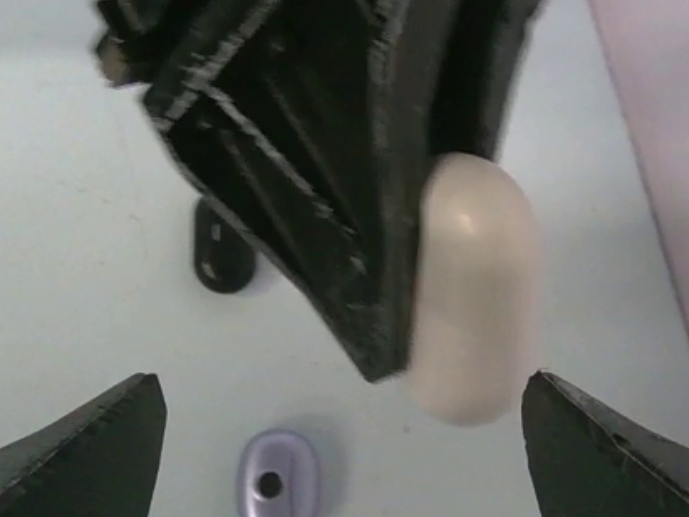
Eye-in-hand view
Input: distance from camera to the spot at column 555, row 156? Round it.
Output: approx. 57 cm
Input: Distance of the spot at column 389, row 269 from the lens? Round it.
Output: approx. 16 cm
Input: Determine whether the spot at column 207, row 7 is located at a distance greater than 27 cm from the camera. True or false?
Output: false
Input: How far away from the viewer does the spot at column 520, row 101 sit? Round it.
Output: approx. 57 cm
